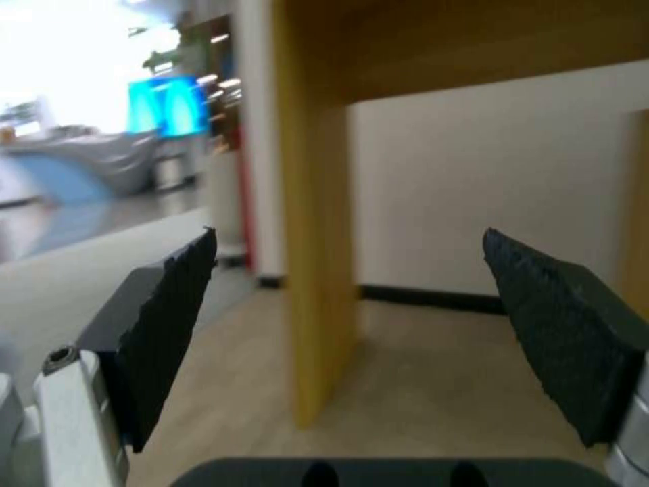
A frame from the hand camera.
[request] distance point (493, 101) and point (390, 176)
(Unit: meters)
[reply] around 0.348 meters
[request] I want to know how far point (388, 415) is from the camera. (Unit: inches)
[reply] around 27.3 inches
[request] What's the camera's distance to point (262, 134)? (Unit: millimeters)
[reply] around 1304 millimeters
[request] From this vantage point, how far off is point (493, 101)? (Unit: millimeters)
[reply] around 950 millimeters
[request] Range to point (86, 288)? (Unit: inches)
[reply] around 65.9 inches
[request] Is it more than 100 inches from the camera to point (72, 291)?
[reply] no
